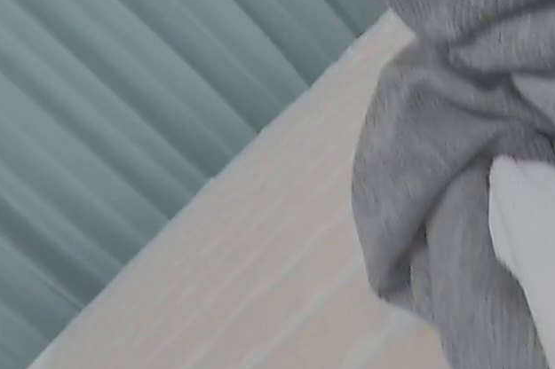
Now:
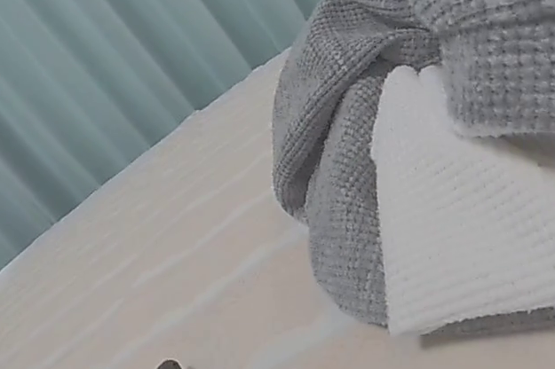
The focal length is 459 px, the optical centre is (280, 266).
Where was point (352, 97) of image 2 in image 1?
[458, 194]
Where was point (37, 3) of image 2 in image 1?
[32, 91]
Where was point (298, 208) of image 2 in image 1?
[398, 296]
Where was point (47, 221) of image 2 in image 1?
[74, 306]
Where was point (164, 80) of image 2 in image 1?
[168, 149]
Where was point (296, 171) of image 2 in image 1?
[394, 263]
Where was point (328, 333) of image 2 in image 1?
out of view
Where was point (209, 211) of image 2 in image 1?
[280, 297]
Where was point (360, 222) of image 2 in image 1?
[511, 329]
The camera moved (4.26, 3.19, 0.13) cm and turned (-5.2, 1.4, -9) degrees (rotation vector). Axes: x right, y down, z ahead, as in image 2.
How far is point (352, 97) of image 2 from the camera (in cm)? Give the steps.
Match in image 1: (458, 194)
Lens distortion: too large to triangulate
Depth ≈ 16.5 cm
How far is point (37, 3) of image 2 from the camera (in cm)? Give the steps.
Match in image 1: (32, 91)
Lens distortion: too large to triangulate
Depth ≈ 108.8 cm
